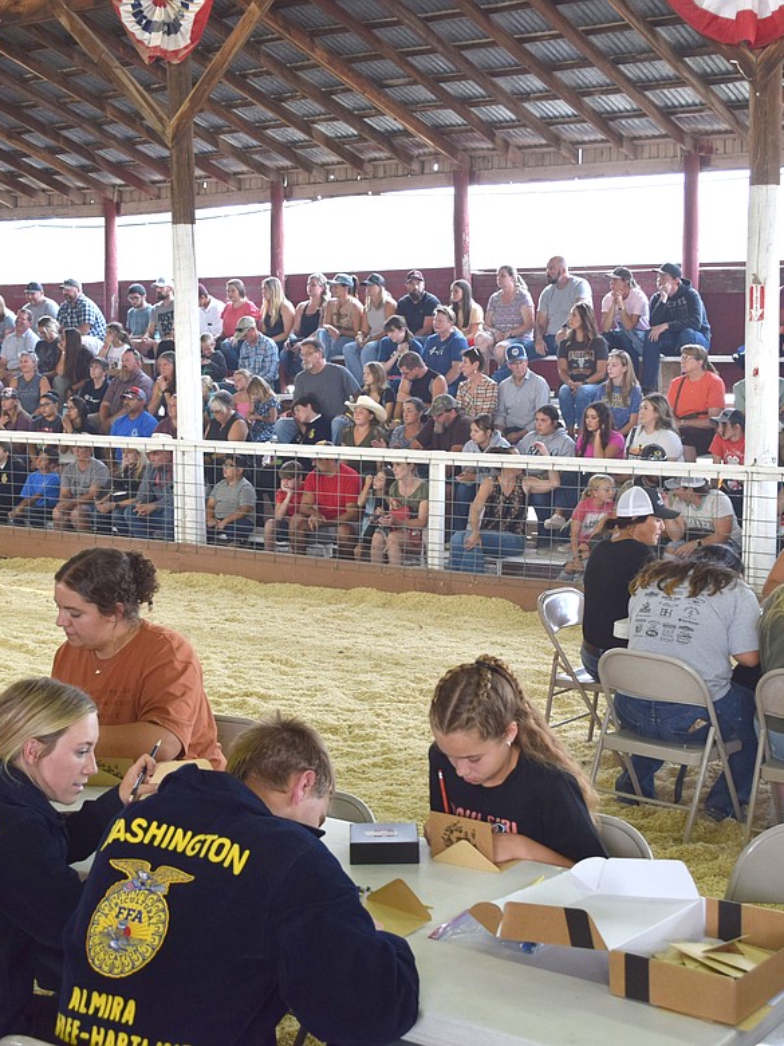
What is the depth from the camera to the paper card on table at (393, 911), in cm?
283.0
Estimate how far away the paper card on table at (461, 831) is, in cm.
317.8
